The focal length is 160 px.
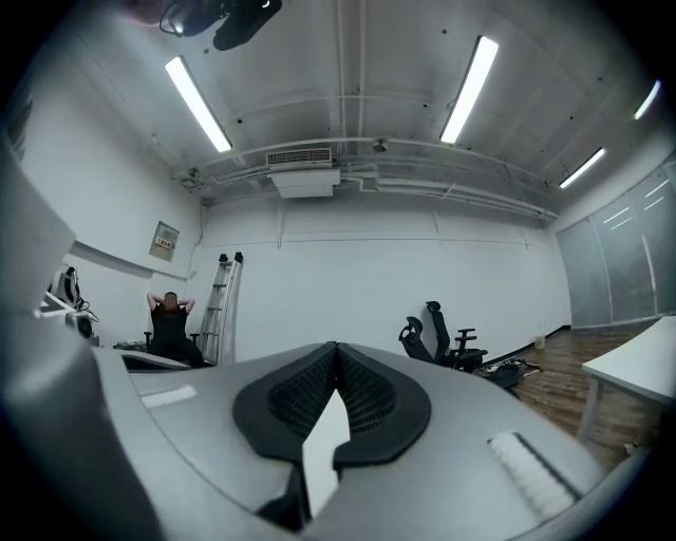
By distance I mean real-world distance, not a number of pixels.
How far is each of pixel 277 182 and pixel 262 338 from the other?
6909 mm

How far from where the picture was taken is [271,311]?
21.987 feet

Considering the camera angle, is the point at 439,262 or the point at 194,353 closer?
the point at 194,353

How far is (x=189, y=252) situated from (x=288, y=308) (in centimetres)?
701.5

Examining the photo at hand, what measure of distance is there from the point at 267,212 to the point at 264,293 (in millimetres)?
4392

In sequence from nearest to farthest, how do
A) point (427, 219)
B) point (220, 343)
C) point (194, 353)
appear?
point (194, 353) < point (220, 343) < point (427, 219)

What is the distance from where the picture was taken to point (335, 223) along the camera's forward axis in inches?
305.95

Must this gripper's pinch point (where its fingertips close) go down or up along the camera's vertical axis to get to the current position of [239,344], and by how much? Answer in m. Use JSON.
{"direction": "down", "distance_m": 3.232}

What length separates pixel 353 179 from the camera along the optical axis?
6350 mm

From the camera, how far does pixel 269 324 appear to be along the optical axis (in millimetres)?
6518

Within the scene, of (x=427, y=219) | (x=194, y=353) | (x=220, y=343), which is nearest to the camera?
(x=194, y=353)

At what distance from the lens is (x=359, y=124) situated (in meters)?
5.097

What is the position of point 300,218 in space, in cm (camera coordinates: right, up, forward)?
(-181.1, 271.8, 797.2)

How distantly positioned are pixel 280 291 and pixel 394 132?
29.714 feet

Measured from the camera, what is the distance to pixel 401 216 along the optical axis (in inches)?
303.64

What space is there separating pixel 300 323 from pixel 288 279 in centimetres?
201.6

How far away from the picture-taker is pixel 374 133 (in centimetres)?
614.2

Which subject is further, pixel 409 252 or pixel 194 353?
pixel 409 252

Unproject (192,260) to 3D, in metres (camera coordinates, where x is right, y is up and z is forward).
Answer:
(-8.373, 0.637, 7.701)

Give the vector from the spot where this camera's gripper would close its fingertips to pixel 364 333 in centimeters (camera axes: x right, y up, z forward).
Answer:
(118.9, -248.0, 621.6)

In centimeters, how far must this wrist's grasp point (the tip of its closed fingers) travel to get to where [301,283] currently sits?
708.0

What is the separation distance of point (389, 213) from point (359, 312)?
5.080 metres

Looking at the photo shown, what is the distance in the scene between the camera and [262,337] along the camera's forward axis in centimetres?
636.0

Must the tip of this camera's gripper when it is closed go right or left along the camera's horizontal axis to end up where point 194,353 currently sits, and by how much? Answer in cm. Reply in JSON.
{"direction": "left", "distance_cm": 424.3}

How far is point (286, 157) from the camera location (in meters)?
5.559

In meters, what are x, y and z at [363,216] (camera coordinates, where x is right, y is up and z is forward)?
(1.397, 2.764, 7.811)

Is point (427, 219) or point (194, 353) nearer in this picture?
point (194, 353)
